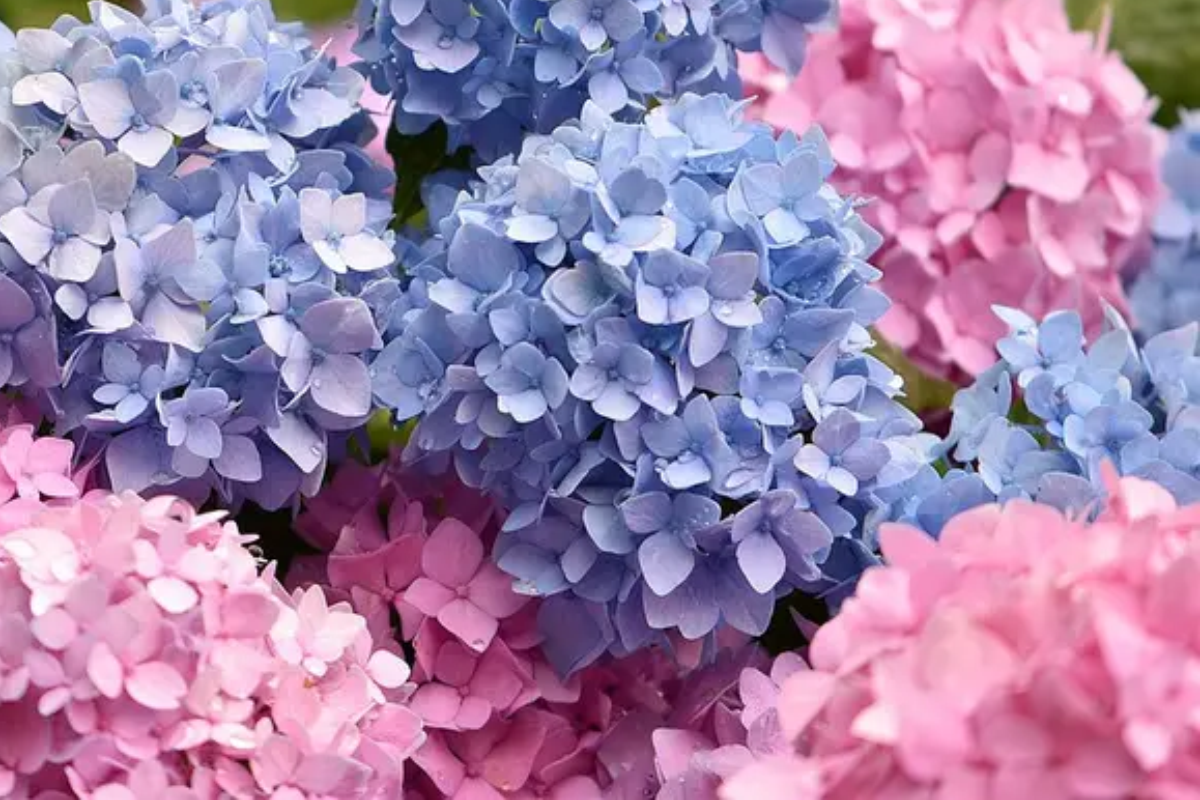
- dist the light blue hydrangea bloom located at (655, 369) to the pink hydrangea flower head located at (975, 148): 18.9cm
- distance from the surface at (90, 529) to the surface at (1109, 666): 24.7cm
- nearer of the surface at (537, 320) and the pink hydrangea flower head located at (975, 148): the surface at (537, 320)
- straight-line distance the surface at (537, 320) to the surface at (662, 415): 4.0cm
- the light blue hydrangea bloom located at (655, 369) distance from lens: 70.6cm
